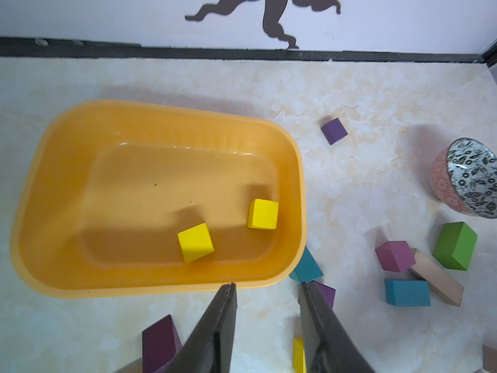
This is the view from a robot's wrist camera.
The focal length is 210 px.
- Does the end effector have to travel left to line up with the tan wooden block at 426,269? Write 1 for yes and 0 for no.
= 0
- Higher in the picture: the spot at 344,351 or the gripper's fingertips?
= the gripper's fingertips
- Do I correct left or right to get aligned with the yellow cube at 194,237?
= left
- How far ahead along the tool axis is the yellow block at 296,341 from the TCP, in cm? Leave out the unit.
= 7.3
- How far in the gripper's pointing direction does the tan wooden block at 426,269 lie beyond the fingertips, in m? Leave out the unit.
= 0.148
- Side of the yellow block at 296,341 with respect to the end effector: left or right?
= right
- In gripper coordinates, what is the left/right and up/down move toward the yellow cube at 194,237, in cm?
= 7.5 left, then 6.1 down
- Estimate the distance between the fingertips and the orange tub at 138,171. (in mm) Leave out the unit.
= 224
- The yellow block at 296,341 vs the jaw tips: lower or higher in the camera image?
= lower
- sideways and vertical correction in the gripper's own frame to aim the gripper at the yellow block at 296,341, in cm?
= 3.4 right, then 17.7 down
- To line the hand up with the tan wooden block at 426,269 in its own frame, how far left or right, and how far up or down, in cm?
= 22.9 right, then 15.6 down
